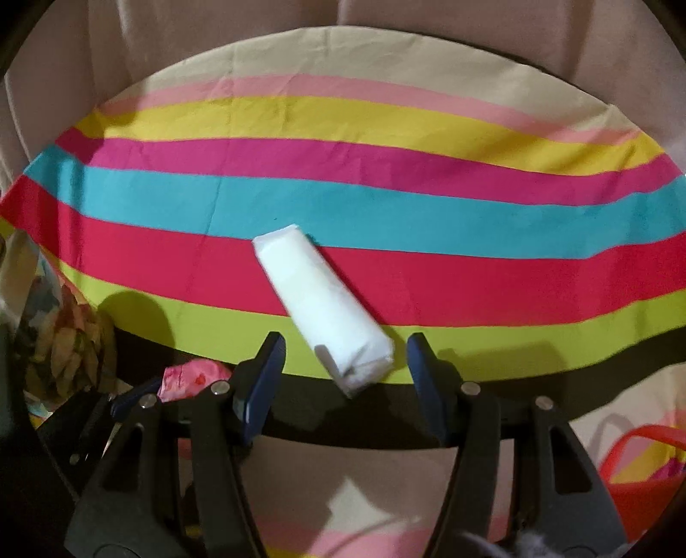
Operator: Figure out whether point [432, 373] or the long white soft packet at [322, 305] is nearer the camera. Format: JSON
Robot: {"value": "point [432, 373]"}
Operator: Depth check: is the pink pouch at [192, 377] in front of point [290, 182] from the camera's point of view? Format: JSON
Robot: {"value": true}
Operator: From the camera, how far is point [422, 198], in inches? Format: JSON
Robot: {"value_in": 9.4}
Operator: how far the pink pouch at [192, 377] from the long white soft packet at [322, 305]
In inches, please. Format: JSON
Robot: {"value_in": 3.9}
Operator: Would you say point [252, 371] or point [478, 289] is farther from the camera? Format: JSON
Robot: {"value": "point [478, 289]"}
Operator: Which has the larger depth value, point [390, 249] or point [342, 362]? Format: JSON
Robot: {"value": "point [390, 249]"}
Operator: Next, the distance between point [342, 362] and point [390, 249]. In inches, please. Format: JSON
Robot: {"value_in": 4.4}
